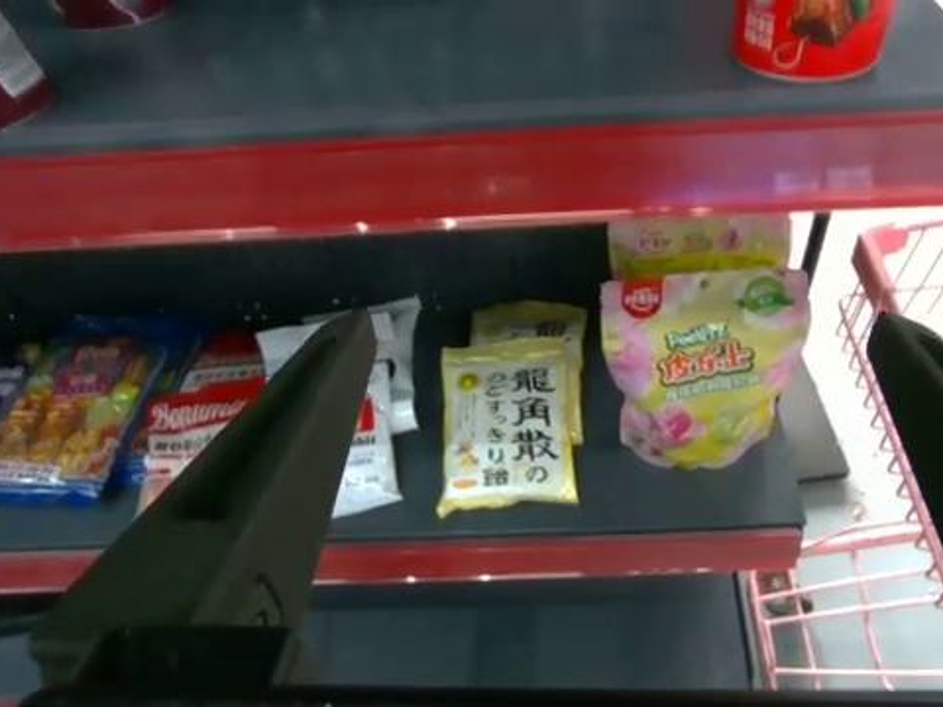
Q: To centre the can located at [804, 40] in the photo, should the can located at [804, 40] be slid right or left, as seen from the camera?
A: Left
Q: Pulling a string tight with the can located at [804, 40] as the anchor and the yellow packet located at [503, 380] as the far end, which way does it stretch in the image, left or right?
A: Left
